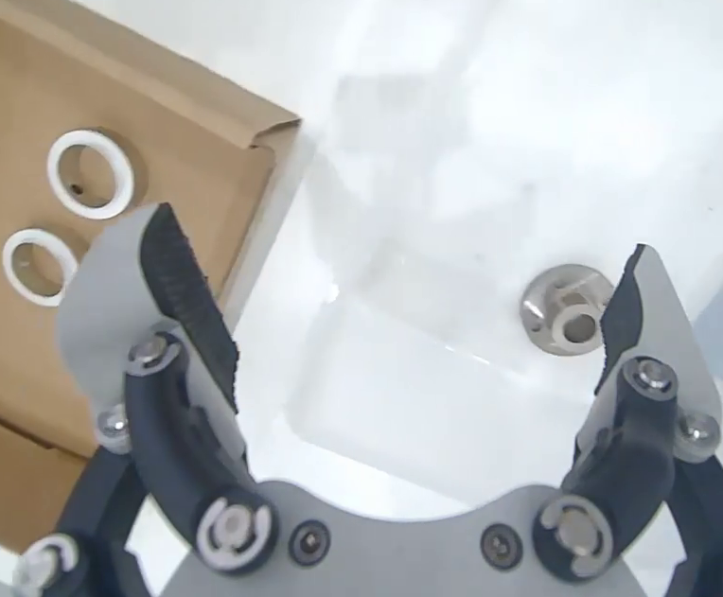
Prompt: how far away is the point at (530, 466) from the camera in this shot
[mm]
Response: That's 316 mm.

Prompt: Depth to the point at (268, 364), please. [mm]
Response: Roughly 306 mm.

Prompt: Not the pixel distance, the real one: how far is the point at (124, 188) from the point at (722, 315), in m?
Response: ~0.351 m

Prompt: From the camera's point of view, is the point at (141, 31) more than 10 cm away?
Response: yes

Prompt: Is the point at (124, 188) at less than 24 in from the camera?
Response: yes

